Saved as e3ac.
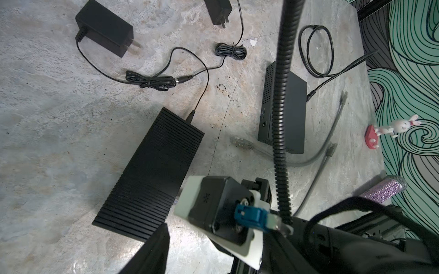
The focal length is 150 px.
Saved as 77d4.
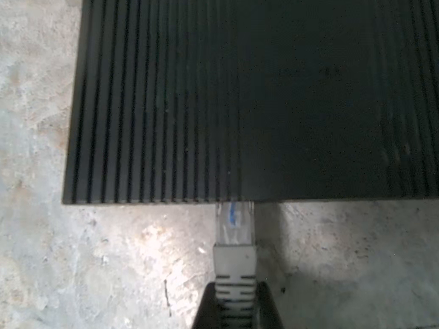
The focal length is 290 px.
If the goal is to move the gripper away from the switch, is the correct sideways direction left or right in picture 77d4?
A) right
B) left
B
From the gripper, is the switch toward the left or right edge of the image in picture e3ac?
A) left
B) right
A
